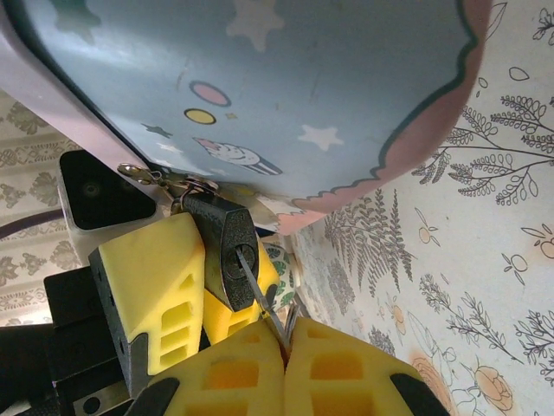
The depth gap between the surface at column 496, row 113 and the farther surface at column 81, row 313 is 4.1 centimeters.
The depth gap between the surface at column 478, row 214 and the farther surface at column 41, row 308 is 57.7 centimeters.
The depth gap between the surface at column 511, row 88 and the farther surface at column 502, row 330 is 2.2 centimeters.
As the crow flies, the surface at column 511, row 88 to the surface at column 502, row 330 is 8.3 centimeters.
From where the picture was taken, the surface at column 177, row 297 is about 10.3 centimeters away.
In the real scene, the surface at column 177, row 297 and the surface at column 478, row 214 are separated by 10.8 centimeters, point to point.
